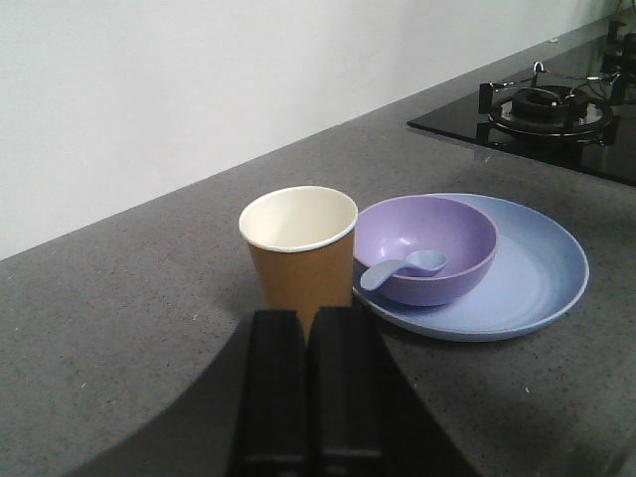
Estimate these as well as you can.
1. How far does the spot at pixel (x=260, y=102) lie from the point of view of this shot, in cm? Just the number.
75.7
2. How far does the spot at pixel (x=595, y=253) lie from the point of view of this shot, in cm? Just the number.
48.4
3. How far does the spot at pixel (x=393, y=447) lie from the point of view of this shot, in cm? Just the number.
7.6
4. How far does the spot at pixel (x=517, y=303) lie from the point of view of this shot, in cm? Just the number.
42.7
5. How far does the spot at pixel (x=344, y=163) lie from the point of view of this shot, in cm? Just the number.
72.9
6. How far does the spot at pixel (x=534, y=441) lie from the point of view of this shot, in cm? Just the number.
32.5
